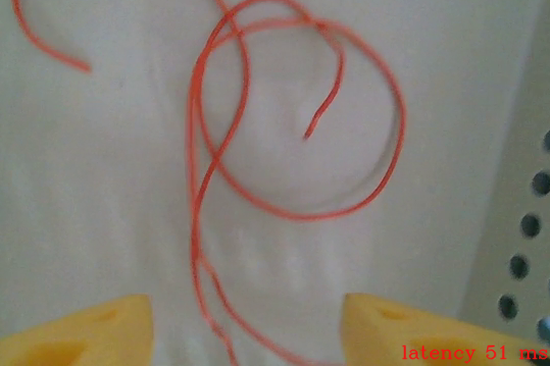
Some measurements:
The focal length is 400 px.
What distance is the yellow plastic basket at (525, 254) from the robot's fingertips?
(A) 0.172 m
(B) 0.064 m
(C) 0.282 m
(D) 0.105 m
D
